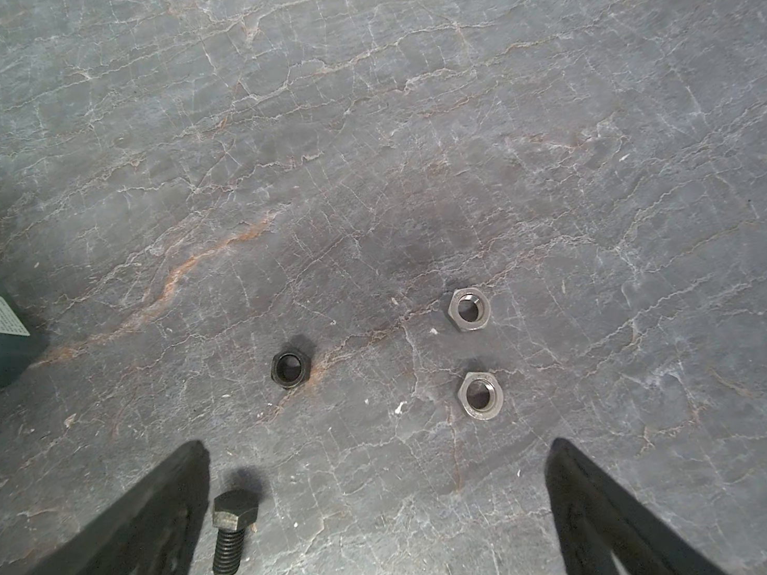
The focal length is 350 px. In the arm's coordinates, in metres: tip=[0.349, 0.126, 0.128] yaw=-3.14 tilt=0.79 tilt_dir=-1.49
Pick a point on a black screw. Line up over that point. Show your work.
Black screw: at (235, 505)
Where the gripper would land: (388, 424)
Offset right in the image ≈ -0.080 m
Offset up in the image ≈ -0.036 m
Image right, in the arm's axes = (cos(yaw), sin(yaw)) = (cos(-3.14), sin(-3.14)) = (-1.000, -0.002)
Image up, in the arm's axes = (-sin(yaw), cos(yaw)) = (0.002, -1.000)
Move = offset right × image right + offset up × image up = -0.080 × (-1.000, -0.002) + (-0.036) × (0.002, -1.000) = (0.080, 0.036) m
New position = tip + move = (0.349, 0.126) + (0.080, 0.036) = (0.429, 0.162) m
Distance to move = √(0.080² + 0.036²) = 0.088 m
Lined up already (within 0.02 m)? 0.088 ≥ 0.02, so no
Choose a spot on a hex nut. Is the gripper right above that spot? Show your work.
Hex nut: at (471, 299)
Where the gripper would land: (388, 424)
Offset right in the image ≈ 0.052 m
Offset up in the image ≈ 0.068 m
Image right, in the arm's axes = (cos(yaw), sin(yaw)) = (cos(-3.14), sin(-3.14)) = (-1.000, -0.002)
Image up, in the arm's axes = (-sin(yaw), cos(yaw)) = (0.002, -1.000)
Move = offset right × image right + offset up × image up = 0.052 × (-1.000, -0.002) + 0.068 × (0.002, -1.000) = (-0.052, -0.068) m
New position = tip + move = (0.349, 0.126) + (-0.052, -0.068) = (0.297, 0.058) m
Distance to move = √((-0.052)² + (-0.068)²) = 0.086 m
Lined up (within 0.02 m)? 0.086 ≥ 0.02, so no
